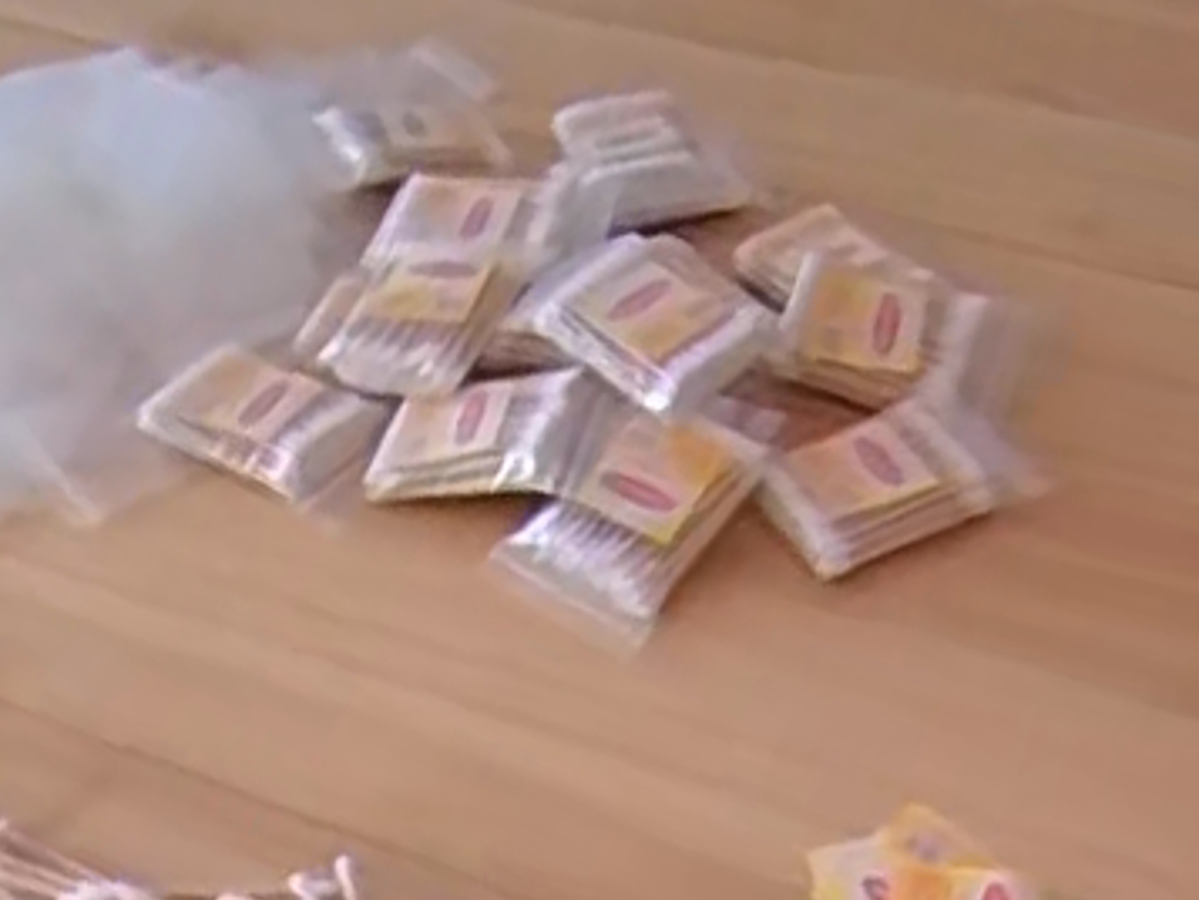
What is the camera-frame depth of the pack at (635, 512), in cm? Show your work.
Edge pixels: (741, 404), (587, 617)
Actual size across the line of sight ≈ 9.1 cm
Apparent size = √((741 - 587)² + (617 - 404)²) = 263 px
Focal length ≈ 1890 px
Distance = focal length · actual size / apparent size = 1890 · 9.1 / 263 = 65.4 cm
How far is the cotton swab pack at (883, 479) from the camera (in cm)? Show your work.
Edge pixels: (777, 529), (1002, 434)
Actual size across the line of sight ≈ 8.7 cm
Apparent size = √((1002 - 777)² + (529 - 434)²) = 244 px
Distance = focal length · actual size / apparent size = 1890 · 8.7 / 244 = 67.4 cm
